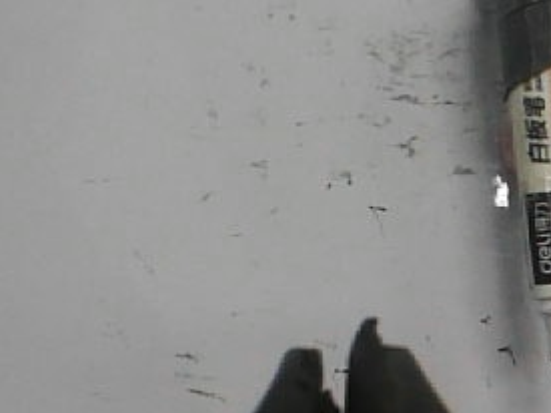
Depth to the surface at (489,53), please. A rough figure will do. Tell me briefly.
In camera coordinates, the surface at (489,53) has a depth of 32 cm.

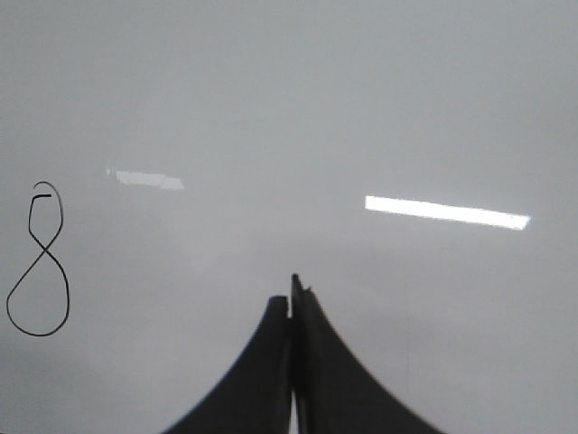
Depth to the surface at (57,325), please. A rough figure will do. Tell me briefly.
In camera coordinates, the surface at (57,325) has a depth of 44 cm.

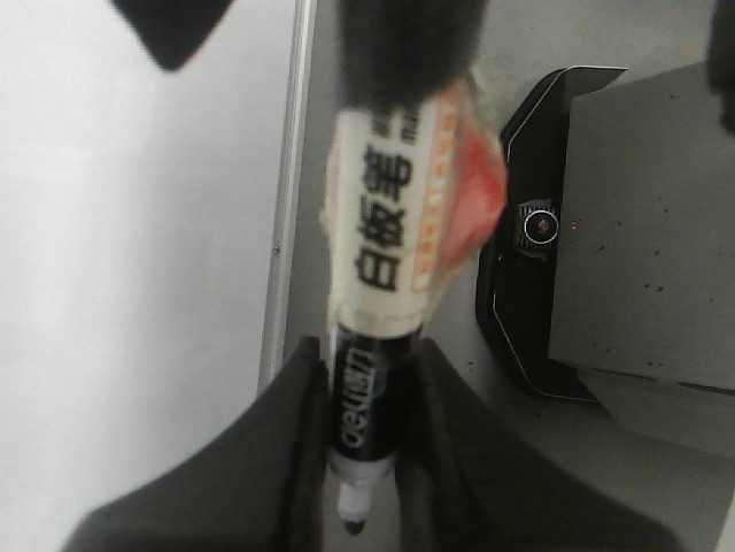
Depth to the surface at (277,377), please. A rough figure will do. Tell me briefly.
In camera coordinates, the surface at (277,377) has a depth of 10 cm.

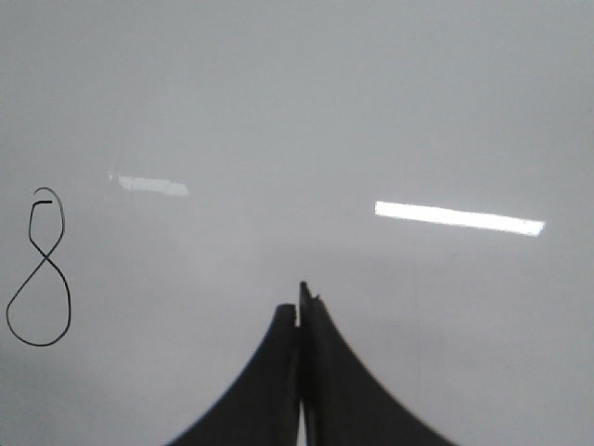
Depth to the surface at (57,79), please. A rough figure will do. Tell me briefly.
In camera coordinates, the surface at (57,79) has a depth of 46 cm.

